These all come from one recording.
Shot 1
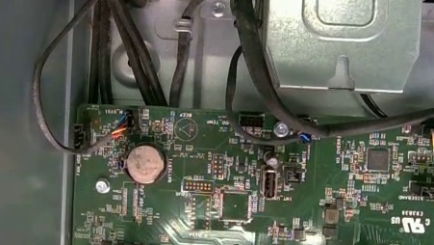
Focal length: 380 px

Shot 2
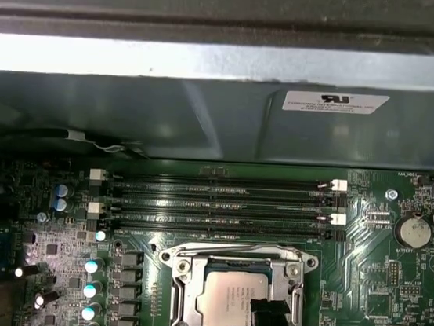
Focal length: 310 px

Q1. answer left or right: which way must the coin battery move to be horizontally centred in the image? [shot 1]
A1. right

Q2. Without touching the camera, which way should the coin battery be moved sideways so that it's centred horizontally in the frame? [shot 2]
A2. left

